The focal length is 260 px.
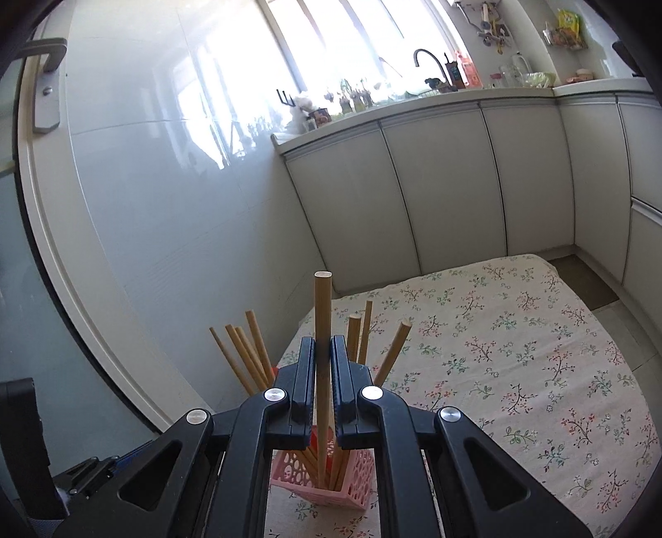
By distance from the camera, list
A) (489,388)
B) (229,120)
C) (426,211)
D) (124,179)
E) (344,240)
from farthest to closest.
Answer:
(344,240) → (426,211) → (229,120) → (124,179) → (489,388)

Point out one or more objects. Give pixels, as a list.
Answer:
- sink tap (440, 67)
- basket (352, 484)

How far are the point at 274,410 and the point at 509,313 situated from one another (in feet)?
1.493

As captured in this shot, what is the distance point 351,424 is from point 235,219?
0.648 metres

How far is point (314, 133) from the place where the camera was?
33.34 inches

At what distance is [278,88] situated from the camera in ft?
3.367

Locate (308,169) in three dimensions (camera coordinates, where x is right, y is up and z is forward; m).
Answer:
(-0.062, 0.437, 0.937)

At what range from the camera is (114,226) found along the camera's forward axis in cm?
31.7

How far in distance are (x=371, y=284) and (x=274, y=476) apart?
0.985m

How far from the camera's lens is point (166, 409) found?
23.5cm

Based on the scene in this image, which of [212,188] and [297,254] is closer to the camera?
[212,188]

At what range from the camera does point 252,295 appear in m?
0.647

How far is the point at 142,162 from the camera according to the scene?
37.3cm

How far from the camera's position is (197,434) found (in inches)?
2.22

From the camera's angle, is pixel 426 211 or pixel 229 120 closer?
pixel 229 120

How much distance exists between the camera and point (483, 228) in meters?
0.854

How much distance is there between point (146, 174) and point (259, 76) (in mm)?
879

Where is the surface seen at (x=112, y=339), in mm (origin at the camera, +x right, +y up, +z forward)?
(-227, -64, 197)
